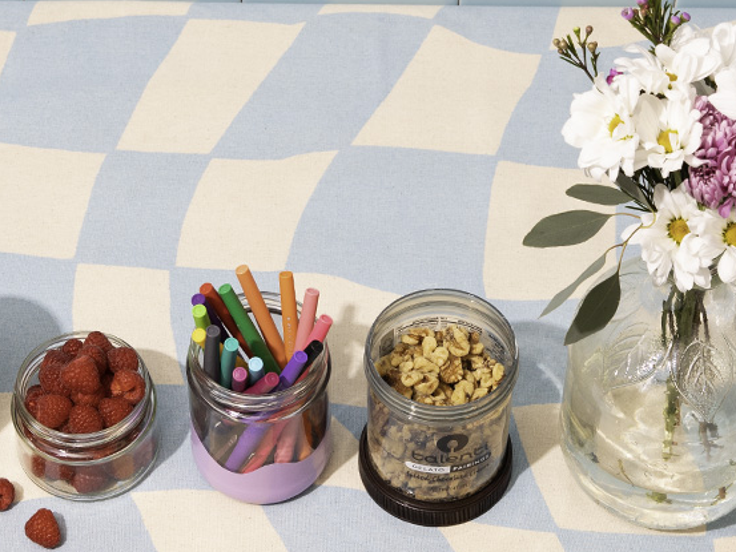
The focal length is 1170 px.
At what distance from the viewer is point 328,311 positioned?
1.03m

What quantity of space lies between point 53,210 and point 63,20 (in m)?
0.27

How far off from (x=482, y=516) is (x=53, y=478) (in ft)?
1.08

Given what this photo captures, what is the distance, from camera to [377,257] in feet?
3.50

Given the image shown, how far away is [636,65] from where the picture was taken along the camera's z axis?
67cm

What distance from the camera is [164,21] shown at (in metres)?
1.25

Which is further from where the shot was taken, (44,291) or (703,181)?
(44,291)

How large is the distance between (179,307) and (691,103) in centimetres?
52

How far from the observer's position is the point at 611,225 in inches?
42.8

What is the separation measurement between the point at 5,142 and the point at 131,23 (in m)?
0.20

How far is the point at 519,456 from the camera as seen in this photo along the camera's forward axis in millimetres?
950

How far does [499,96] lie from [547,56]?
0.27 feet

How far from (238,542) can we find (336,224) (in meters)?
0.33

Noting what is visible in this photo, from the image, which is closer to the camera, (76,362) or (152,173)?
(76,362)

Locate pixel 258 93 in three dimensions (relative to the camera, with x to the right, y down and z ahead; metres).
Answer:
(-0.11, -0.19, 1.19)

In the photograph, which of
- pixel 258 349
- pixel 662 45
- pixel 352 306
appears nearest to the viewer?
pixel 662 45

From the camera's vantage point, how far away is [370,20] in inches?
49.6

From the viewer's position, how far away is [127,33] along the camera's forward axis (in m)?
1.24

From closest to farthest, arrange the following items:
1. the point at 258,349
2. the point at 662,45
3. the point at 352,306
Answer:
the point at 662,45
the point at 258,349
the point at 352,306

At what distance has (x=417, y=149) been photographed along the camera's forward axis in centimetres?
115

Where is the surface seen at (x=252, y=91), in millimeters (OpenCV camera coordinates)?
(-119, -190, 1196)

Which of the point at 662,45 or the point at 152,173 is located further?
the point at 152,173

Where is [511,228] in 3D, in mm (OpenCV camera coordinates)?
(133, -45, 1090)
